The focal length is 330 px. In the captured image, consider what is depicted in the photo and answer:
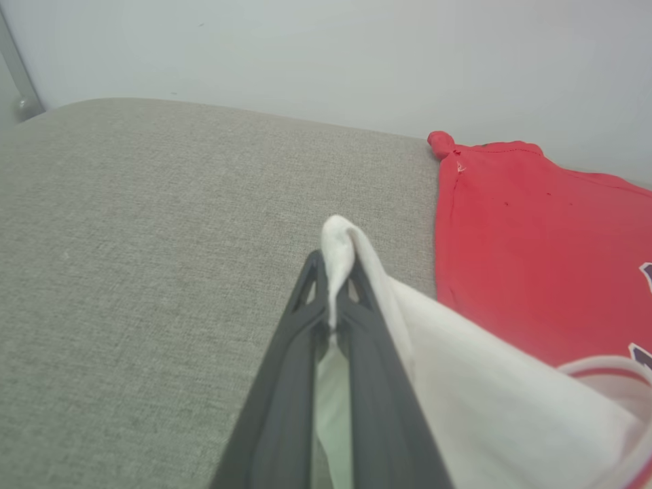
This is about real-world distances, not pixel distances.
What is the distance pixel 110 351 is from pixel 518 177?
318 millimetres

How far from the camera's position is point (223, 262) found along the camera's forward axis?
0.631ft

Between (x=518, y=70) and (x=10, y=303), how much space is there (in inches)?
22.88

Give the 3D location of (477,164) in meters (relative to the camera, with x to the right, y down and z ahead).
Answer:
(0.137, -0.072, 0.290)

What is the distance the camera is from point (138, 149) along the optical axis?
281 mm

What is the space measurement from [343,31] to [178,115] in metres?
0.264

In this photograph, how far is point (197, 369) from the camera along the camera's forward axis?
14.9cm

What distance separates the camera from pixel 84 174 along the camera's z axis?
0.820 feet

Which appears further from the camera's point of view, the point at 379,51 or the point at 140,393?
the point at 379,51

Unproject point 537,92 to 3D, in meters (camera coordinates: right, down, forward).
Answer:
(0.311, -0.224, 0.459)

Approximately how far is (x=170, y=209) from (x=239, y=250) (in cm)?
6.3

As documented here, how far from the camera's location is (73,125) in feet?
1.038

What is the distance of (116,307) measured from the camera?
16.9 cm

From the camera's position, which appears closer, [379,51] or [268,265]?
[268,265]

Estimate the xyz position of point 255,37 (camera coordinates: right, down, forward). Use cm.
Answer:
(-10.4, -30.4, 48.2)

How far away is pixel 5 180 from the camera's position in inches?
9.59

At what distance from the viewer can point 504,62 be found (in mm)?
443

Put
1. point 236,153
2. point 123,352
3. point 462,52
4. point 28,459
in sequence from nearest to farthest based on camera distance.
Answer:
point 28,459
point 123,352
point 236,153
point 462,52

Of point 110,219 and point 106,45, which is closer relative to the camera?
point 110,219

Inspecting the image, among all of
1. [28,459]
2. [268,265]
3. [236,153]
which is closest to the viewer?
[28,459]

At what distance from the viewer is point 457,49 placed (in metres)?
0.444

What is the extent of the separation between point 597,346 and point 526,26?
440 mm

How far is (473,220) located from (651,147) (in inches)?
19.65
